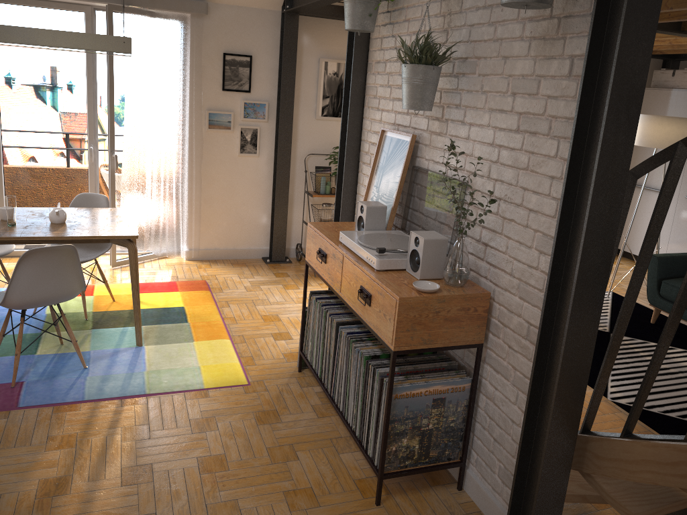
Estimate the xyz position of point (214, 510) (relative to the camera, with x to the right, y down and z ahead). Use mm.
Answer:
(-537, 1159, 2473)

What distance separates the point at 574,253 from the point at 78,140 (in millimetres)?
4729

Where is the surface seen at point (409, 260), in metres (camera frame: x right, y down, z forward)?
(0.30, 0.13, 2.66)

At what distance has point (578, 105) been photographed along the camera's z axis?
1.91 meters

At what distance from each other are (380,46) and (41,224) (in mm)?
2396

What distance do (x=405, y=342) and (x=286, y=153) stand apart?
11.6 feet

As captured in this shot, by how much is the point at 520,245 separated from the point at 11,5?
4.76 metres

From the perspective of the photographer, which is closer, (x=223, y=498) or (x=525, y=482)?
(x=525, y=482)

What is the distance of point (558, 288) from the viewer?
2078 millimetres

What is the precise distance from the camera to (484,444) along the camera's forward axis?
260 centimetres

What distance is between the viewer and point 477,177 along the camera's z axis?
8.65ft

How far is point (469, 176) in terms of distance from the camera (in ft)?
8.84

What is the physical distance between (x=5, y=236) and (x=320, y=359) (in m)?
1.95

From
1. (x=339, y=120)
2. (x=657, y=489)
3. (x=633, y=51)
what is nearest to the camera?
(x=633, y=51)

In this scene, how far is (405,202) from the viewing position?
318 cm

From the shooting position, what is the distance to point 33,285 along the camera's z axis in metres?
3.17

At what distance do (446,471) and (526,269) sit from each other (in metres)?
1.16

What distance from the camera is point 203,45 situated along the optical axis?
17.4 ft

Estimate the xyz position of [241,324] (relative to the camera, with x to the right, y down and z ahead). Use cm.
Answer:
(-75, 68, 435)

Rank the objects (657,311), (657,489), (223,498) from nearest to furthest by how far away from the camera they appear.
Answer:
(657,489), (223,498), (657,311)

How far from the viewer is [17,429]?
2.91m

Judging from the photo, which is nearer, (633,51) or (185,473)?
(633,51)

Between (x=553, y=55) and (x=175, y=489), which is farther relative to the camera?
(x=175, y=489)
